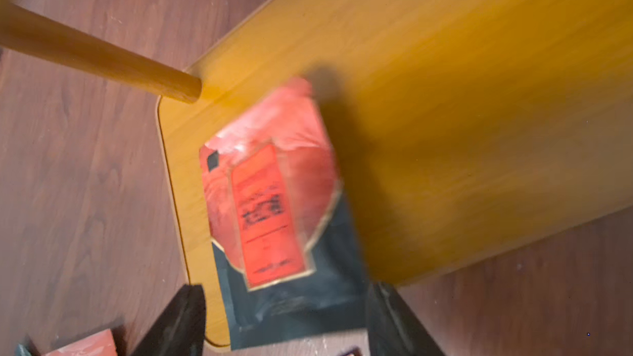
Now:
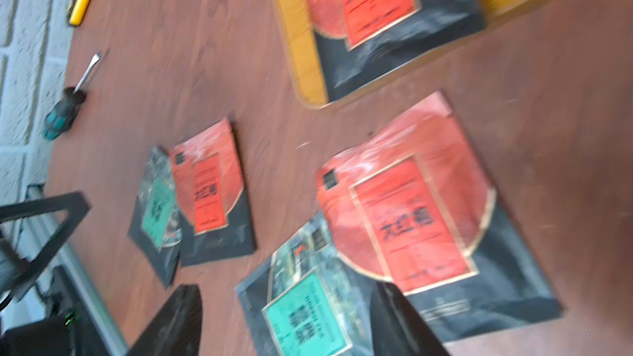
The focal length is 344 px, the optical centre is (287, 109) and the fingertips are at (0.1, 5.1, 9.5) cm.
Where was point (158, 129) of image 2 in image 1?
[29, 315]
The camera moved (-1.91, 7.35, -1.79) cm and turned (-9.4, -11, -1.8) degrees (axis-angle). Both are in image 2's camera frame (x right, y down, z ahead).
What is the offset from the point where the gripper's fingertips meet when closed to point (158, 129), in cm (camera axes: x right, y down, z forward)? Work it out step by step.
In image 1: (29, 315)
Lens distortion: small, but non-square pixels can throw off triangulation
Estimated depth ~ 32.2 cm
Right of the camera = (x - centre x) * depth / focal length = (158 - 287) * 32.2 / 344 = -12.1 cm
Down from the camera = (y - centre y) * depth / focal length = (129 - 109) * 32.2 / 344 = 1.9 cm
From the fingertips = (right, down, depth) - fingertips = (-12.1, 1.9, 32.2) - (0.1, 5.1, 9.5) = (-12.2, -3.2, 22.7) cm
Between the fingers? no
